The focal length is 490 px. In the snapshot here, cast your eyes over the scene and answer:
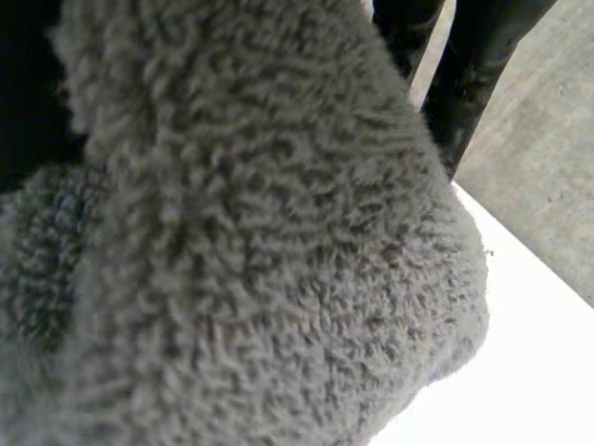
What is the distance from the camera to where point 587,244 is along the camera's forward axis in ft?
1.841

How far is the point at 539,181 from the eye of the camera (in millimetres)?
582

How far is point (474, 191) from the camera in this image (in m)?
0.617

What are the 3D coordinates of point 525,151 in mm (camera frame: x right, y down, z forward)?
(261, -81, 588)

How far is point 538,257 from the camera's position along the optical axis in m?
0.585

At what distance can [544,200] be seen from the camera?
58.0 centimetres

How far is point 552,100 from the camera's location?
0.573 metres

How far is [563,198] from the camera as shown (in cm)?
57.1

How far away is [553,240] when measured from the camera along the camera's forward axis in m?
0.578

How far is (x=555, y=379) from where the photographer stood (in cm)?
27.7
